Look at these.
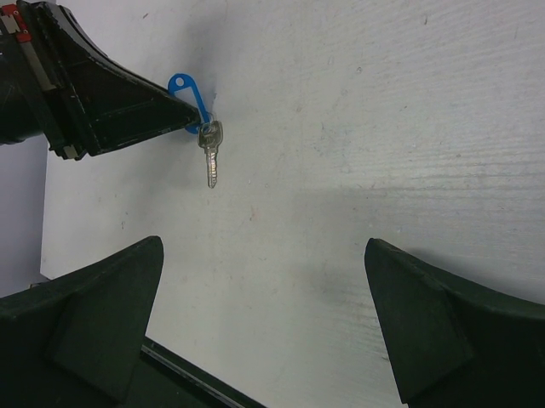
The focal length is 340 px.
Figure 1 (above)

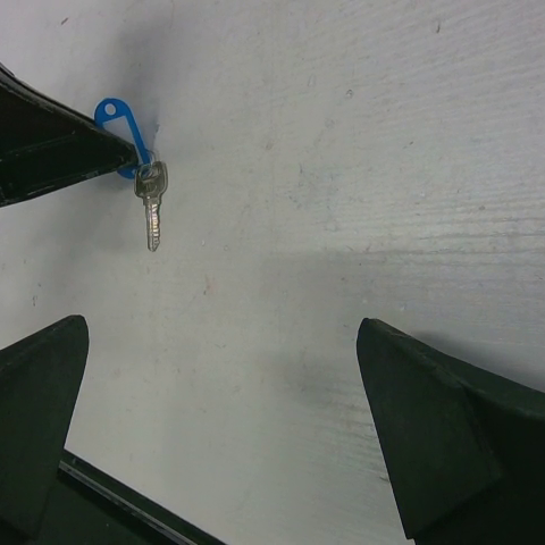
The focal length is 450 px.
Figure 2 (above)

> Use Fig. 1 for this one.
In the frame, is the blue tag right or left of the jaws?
left
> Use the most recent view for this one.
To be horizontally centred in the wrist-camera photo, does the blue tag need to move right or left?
right
